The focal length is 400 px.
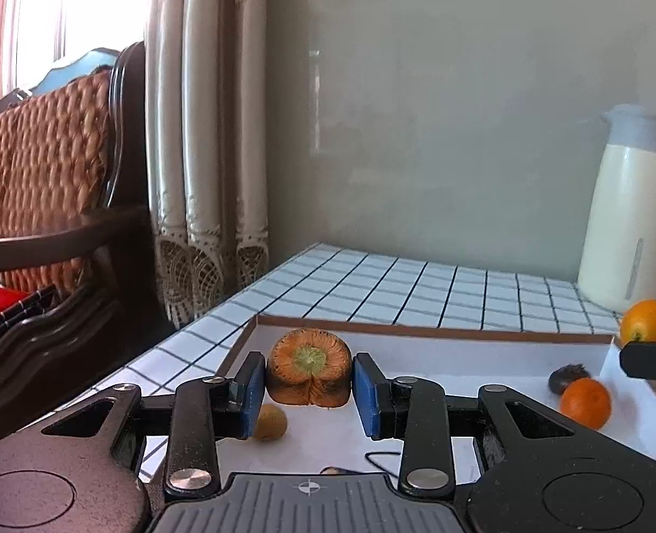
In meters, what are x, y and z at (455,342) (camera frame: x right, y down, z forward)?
(0.107, 0.063, 0.323)

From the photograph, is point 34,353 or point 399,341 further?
point 34,353

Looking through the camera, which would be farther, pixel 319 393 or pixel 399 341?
pixel 399 341

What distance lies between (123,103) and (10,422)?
0.594 m

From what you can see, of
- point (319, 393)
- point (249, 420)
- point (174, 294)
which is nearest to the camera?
point (249, 420)

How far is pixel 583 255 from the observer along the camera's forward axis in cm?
49.8

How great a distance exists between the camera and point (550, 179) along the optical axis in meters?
0.543

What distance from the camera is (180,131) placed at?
593mm

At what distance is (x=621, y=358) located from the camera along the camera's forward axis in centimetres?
16.7

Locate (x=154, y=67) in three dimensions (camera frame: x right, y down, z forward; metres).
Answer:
(-0.288, -0.335, 0.574)

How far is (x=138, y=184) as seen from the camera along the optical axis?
2.239ft

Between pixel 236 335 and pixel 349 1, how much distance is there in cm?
56.1

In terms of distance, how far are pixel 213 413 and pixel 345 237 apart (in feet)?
2.015

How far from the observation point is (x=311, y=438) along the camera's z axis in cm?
26.4

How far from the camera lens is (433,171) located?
613mm

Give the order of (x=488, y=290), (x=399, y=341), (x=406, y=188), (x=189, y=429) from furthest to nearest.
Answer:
(x=406, y=188) > (x=488, y=290) > (x=399, y=341) > (x=189, y=429)

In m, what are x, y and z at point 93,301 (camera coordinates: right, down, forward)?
(-0.441, 0.066, 0.671)

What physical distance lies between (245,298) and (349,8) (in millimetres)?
501

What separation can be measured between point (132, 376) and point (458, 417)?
0.305 m

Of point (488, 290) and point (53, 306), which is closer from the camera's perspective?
point (488, 290)

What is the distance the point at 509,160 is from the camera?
561mm

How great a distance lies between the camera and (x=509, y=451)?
0.217ft

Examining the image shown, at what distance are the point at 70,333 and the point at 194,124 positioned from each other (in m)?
0.422
